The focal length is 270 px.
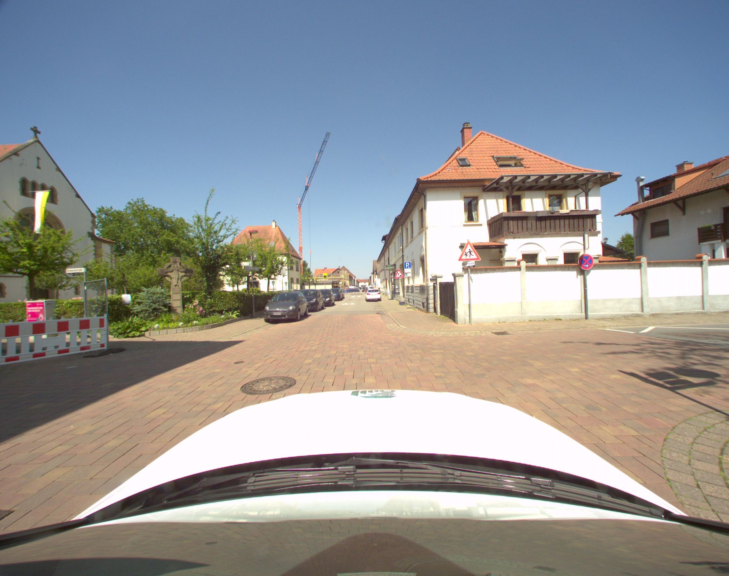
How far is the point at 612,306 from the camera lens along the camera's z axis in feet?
33.4

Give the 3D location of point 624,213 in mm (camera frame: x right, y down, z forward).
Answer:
(21136, -6004, 22617)

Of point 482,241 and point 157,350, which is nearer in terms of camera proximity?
point 157,350

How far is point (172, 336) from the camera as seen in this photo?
388 inches

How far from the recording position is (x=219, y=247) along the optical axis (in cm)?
1264

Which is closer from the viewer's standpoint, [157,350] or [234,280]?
[157,350]

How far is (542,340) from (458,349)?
8.14 feet

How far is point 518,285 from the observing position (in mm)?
10087

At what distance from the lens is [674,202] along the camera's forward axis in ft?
64.1

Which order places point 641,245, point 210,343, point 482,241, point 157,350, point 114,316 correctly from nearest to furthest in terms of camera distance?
point 157,350
point 210,343
point 114,316
point 482,241
point 641,245

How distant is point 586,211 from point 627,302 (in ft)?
15.6

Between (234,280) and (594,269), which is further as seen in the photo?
(234,280)

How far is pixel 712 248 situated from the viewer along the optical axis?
59.4ft

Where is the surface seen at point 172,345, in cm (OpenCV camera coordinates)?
(-613, 181, 848)

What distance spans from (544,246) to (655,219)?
56.6 ft

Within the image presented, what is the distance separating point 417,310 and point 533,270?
7.64m

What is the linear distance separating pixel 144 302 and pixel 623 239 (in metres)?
90.1

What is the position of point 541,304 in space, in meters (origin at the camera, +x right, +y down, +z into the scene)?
(6.40, 0.65, 10.14)

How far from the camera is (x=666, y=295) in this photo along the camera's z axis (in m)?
10.2

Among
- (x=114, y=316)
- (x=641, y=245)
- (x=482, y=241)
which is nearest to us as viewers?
(x=114, y=316)

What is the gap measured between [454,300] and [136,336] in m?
11.5

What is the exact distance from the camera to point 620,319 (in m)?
9.71

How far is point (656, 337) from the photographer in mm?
6725
